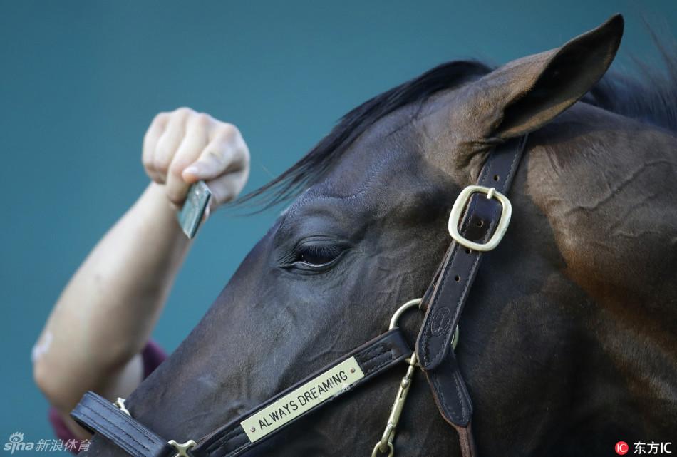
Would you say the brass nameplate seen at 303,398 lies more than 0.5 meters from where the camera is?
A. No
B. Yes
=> B. Yes
